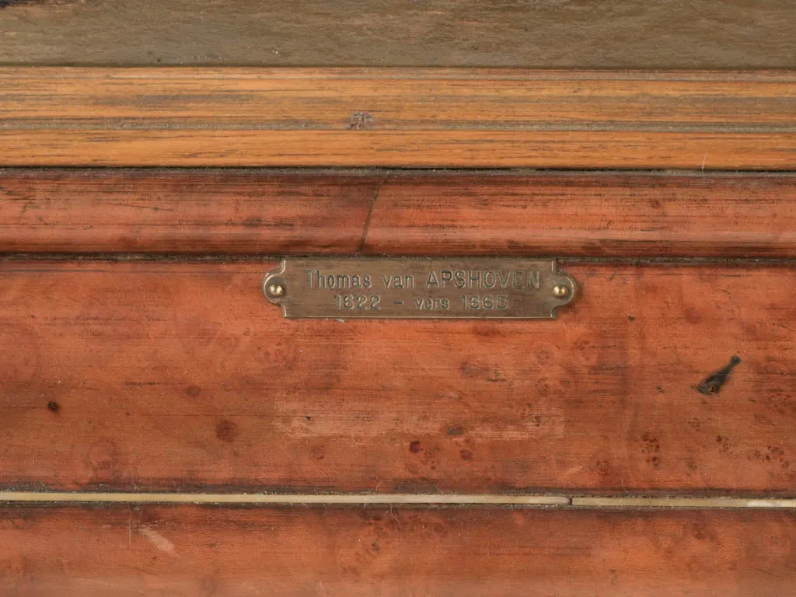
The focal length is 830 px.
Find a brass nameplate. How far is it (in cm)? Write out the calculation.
Position in the image: (418, 288)
Edge pixels: (263, 288), (575, 288)
Size in pixels = 575 - 263 = 312 px
Physical size ~ 7.5 cm
Distance = focal length * physical size / size in pixels = 830 * 7.5 / 312 = 20.0 cm
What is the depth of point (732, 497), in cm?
20.2
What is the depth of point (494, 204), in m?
0.19
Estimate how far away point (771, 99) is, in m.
0.18
